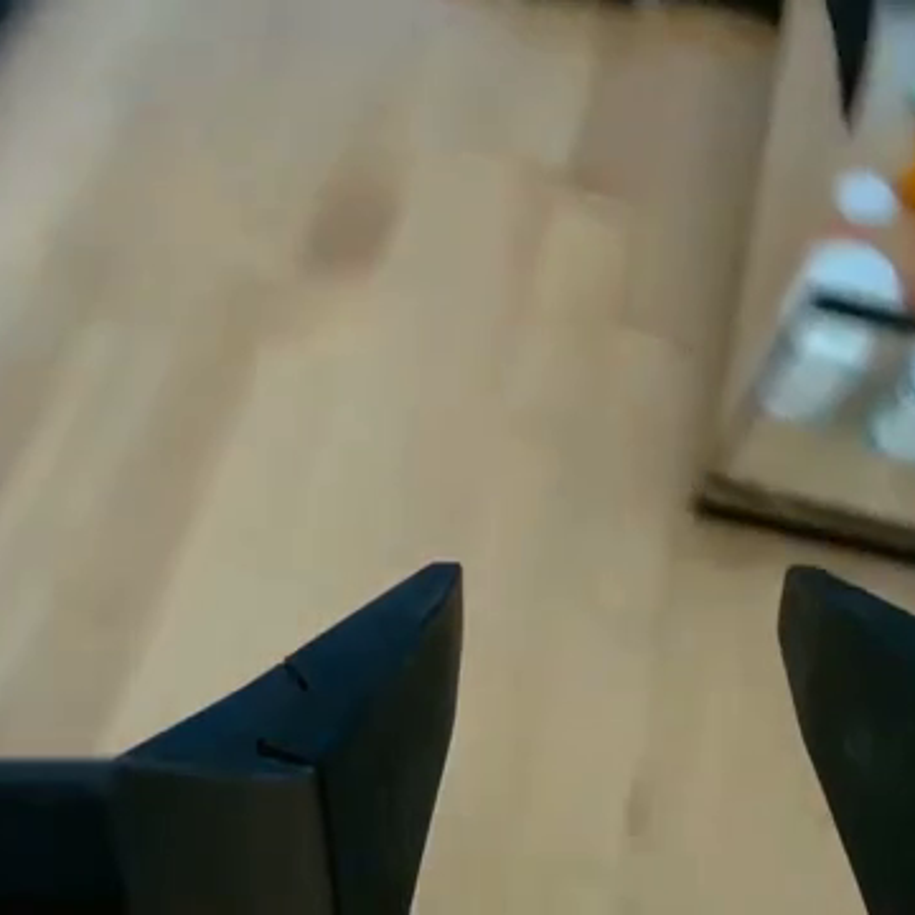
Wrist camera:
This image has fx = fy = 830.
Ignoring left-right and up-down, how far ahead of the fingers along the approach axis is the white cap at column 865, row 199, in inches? Roughly 12.5 in.
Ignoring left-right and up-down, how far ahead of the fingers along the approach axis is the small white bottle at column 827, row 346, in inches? Roughly 9.8 in.
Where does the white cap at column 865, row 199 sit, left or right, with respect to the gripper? Right, that's it.
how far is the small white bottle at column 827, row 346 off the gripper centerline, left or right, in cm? About 10.8 cm right.
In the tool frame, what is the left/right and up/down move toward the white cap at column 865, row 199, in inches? The gripper should go 5.5 in right and 1.6 in up.
